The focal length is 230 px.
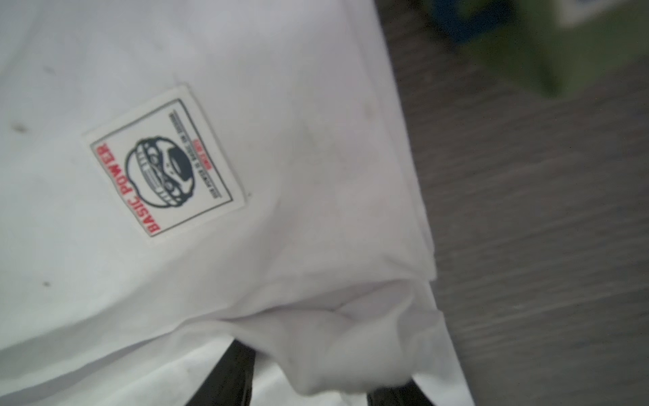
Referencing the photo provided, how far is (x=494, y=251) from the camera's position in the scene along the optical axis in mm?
84

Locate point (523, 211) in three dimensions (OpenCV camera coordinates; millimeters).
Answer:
(72, 3, 79)

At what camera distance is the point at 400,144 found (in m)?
0.08

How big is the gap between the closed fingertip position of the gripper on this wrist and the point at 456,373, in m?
0.06

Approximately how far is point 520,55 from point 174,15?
0.10 m

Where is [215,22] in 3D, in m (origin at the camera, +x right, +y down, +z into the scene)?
(-0.031, -0.052, 0.069)

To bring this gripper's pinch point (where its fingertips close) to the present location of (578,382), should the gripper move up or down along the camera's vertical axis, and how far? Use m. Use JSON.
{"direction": "down", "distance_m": 0.019}

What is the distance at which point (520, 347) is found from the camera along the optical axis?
93 mm

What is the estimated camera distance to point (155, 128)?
3.06 inches

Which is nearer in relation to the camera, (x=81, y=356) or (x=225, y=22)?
(x=225, y=22)

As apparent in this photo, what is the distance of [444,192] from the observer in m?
0.08

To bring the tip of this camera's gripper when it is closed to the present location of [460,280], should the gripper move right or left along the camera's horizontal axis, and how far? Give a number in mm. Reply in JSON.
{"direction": "right", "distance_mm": 55}

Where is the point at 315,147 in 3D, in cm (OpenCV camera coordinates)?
(0.0, -1.8, 8.0)

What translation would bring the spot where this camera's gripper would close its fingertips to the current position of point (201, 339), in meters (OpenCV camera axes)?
(-0.050, 0.004, 0.003)

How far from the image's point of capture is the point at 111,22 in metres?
0.07

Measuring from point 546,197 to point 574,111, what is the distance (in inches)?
1.02

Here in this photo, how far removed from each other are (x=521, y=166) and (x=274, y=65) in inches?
3.45

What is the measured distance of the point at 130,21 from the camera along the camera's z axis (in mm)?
69

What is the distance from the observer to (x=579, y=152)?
0.07 meters

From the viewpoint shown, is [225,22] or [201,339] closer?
[225,22]

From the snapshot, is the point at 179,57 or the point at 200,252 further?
the point at 200,252

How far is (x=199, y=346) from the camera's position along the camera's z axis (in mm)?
100

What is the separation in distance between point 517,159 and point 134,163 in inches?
5.21

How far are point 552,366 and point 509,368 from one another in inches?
0.66
